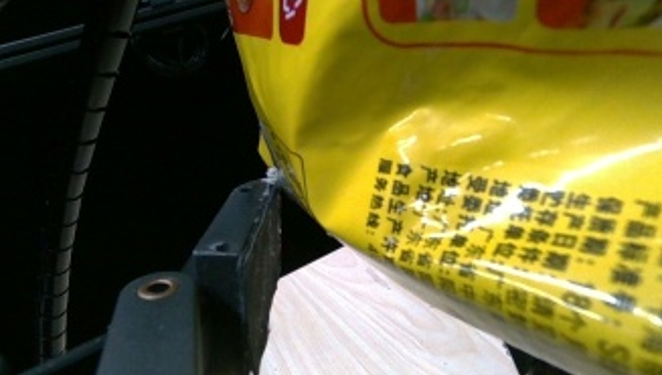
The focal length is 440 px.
camera-to-spot at (x=525, y=161) distance (millimeters):
63
camera-to-spot at (x=488, y=171) distance (millimeters):
65
camera-to-spot at (x=379, y=353) distance (millimeters):
310
camera-to-spot at (x=13, y=49) distance (millimeters):
644
camera-to-bag located at (x=531, y=167) distance (millimeters):
62
camera-to-spot at (x=120, y=351) distance (millimeters):
65
true distance the spot at (x=525, y=161) to the spot at (x=128, y=187) (millimeters):
844
depth at the spot at (x=128, y=187) (millimeters):
806
